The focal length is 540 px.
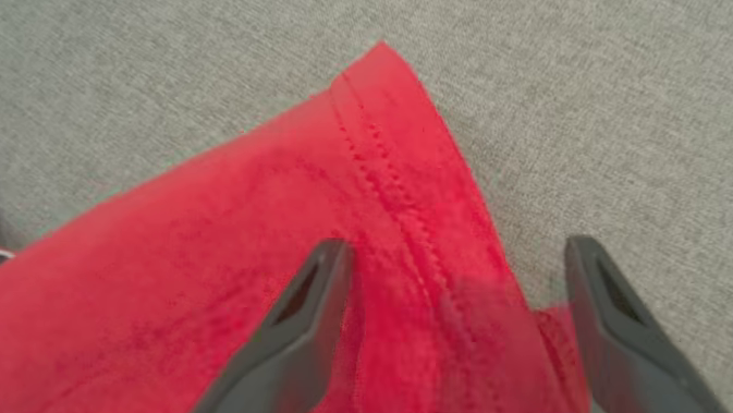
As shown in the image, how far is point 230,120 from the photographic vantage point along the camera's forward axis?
6.87 inches

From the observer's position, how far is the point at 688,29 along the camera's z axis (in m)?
0.156

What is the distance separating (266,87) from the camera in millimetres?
175

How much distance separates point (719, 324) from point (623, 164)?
0.163 ft

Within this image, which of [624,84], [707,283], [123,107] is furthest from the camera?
[123,107]

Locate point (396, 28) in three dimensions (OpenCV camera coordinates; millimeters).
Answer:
(10, -57, 173)

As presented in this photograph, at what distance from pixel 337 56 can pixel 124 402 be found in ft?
0.370

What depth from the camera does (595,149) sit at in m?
0.148

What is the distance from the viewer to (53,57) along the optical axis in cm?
19.7

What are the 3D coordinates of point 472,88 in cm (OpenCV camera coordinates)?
(3.2, -3.6, 16.1)

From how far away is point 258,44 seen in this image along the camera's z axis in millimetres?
181

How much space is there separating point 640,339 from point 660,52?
4.54 inches

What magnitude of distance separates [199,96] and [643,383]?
0.507ft

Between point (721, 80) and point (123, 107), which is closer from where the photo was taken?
point (721, 80)

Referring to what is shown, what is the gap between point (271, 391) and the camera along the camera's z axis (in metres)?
0.075

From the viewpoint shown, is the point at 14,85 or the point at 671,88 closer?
the point at 671,88

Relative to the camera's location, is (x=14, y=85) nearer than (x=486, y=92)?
No

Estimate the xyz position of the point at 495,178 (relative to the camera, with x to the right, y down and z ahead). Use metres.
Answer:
(0.037, -0.008, 0.151)

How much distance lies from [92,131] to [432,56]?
113mm

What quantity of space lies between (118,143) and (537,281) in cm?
13.7

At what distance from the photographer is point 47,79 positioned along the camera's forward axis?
19.5cm

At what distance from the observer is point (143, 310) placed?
0.375ft

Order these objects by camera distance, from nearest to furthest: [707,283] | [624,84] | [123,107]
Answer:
[707,283] < [624,84] < [123,107]
